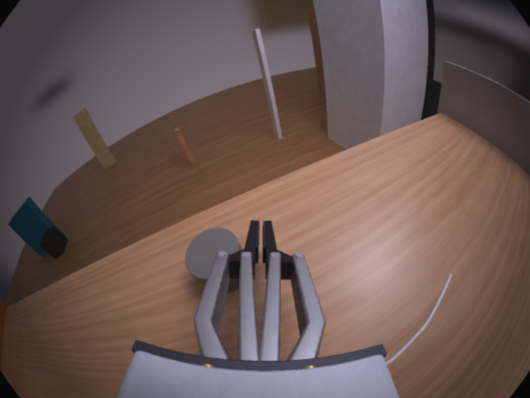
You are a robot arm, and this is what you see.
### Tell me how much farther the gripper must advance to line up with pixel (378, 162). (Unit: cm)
9.2 cm or so.

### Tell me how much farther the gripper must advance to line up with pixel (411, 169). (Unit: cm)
6.6 cm or so.

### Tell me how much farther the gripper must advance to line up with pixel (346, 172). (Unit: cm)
8.6 cm or so.

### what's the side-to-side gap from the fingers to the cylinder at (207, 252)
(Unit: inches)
1.7 in left to line up with the cylinder at (207, 252).

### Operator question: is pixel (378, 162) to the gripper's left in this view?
No

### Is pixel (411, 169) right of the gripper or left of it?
My answer: right.

